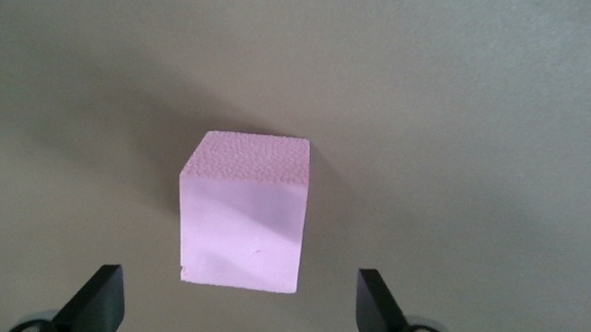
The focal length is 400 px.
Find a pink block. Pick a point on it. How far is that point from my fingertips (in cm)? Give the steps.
Where the fingertips would meet: at (240, 288), depth: about 16.4 cm
Pink block: at (243, 180), depth: about 17.6 cm
Ahead = object depth - fingertip depth = 17.6 - 16.4 = 1.2 cm
Right of the fingertips: about 0.1 cm
Down from the fingertips: about -4.4 cm
Straight-line distance = sqrt(ahead^2 + right^2 + down^2) = sqrt(1.2^2 + 0.1^2 + (-4.4)^2) = 4.6 cm
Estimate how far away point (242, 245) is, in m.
0.188
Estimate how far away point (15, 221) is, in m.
0.277
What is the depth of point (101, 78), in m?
0.231
